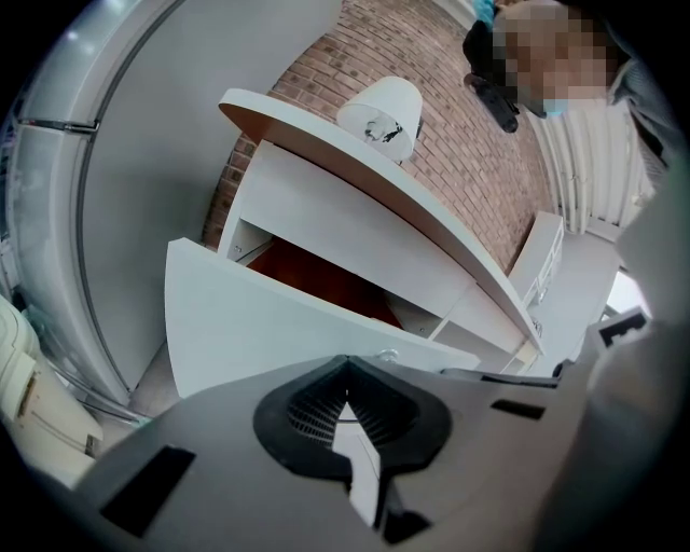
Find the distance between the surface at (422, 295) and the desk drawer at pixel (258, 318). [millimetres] Close to 195 mm.
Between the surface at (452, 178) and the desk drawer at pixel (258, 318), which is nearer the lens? The desk drawer at pixel (258, 318) is in front.
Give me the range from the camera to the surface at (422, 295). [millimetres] Around 205 mm.
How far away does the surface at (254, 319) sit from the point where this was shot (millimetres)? 77 mm.
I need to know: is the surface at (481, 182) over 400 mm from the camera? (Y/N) Y
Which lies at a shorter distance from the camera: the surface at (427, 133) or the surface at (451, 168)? The surface at (427, 133) is closer.
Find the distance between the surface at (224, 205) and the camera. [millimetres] 556 mm.
